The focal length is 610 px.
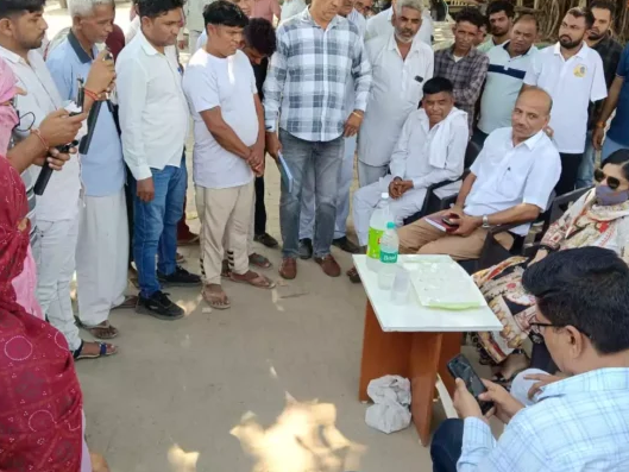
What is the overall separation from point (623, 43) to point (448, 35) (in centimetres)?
622

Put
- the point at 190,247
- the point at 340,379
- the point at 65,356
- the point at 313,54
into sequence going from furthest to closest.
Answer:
the point at 190,247 → the point at 313,54 → the point at 340,379 → the point at 65,356

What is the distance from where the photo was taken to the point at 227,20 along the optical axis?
345 centimetres

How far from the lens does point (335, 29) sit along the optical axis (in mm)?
3936

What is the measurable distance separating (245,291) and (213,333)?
0.55 m

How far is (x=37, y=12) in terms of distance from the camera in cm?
256

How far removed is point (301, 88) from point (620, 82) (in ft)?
8.16

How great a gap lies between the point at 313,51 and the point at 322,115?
0.41 m

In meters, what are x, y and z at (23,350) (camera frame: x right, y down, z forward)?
(-0.52, 0.20, 1.09)

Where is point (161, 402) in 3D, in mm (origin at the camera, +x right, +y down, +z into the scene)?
(-750, 813, 3013)

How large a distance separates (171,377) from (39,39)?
1747mm

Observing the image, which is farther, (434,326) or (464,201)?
(464,201)

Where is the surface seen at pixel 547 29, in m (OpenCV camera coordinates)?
(2.74, -2.43, 7.15)

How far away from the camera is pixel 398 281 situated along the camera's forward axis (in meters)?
2.89

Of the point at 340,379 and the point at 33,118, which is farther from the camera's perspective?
the point at 340,379

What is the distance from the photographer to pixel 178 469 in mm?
2608

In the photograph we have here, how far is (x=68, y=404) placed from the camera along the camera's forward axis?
112 centimetres

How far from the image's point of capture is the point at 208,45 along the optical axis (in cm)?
359

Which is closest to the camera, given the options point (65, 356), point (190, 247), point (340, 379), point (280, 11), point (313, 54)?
point (65, 356)

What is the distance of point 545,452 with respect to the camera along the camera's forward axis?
125cm

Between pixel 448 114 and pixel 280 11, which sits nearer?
pixel 448 114

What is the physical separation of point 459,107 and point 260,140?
1.60 metres

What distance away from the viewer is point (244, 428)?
2.87m
